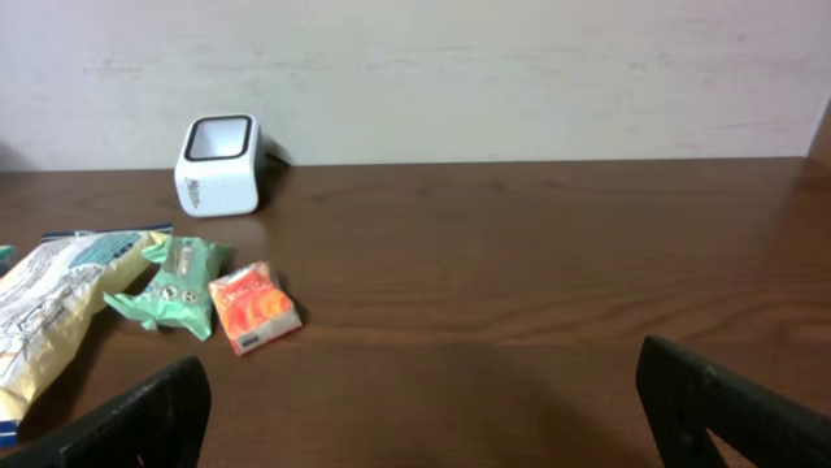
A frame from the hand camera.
sideways offset the green packet @ (174, 304) vs gripper
left by 18.5 cm
What's the along-axis gap between the gripper tips and the green packet @ (174, 304)?
19.9 cm
